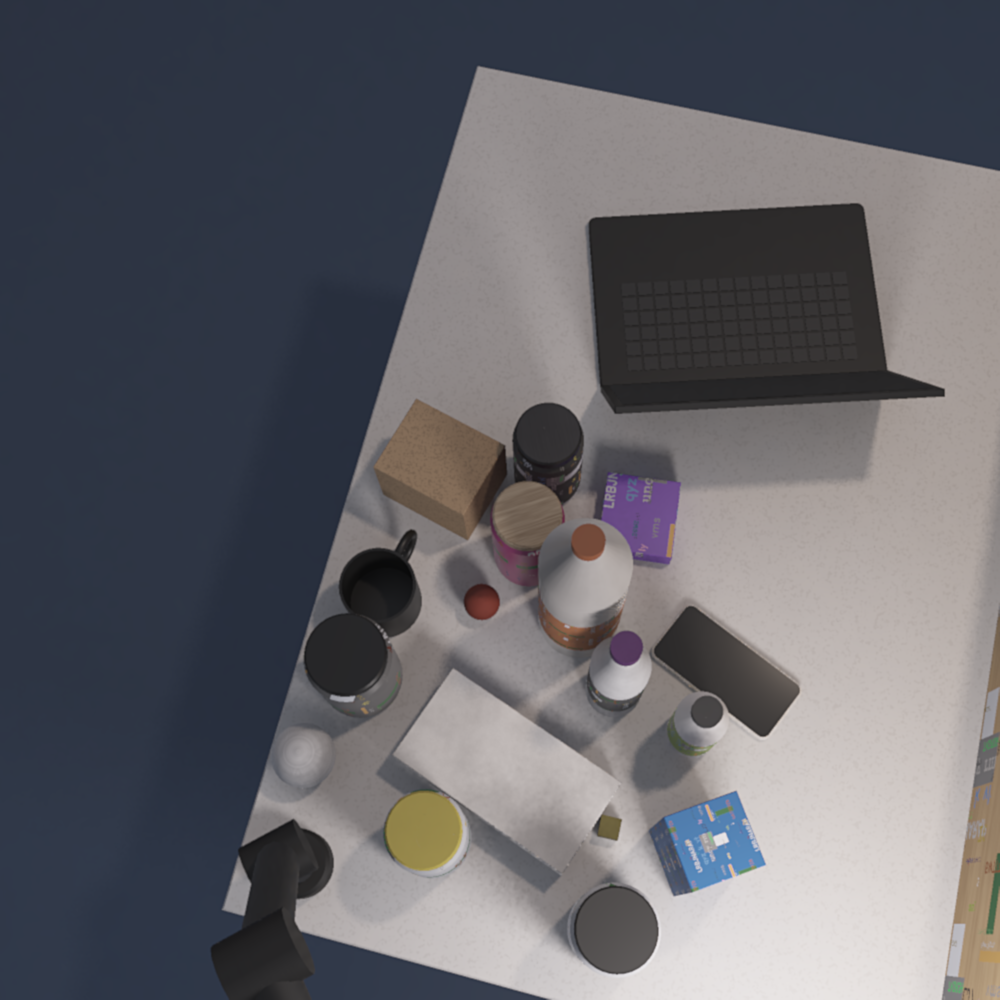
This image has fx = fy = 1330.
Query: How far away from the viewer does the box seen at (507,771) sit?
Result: The scene depth at the box seen at (507,771) is 1.36 meters.
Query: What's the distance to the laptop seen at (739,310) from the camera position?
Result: From where the picture was taken, the laptop seen at (739,310) is about 1.55 meters away.
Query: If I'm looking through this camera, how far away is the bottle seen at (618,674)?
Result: The camera sees the bottle seen at (618,674) at a depth of 1.26 meters.
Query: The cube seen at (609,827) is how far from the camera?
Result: The z-distance from the camera to the cube seen at (609,827) is 1.37 meters.
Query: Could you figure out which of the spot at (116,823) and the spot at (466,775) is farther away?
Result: Between the spot at (116,823) and the spot at (466,775), the one lying at greater depth is the spot at (116,823).
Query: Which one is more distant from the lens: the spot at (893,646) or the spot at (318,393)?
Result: Between the spot at (893,646) and the spot at (318,393), the one lying at greater depth is the spot at (318,393).
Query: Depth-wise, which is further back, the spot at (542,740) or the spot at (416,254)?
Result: As for the spot at (542,740) and the spot at (416,254), the farther away is the spot at (416,254).
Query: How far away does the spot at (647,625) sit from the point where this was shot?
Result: Looking through the camera, the spot at (647,625) is about 1.46 meters away.
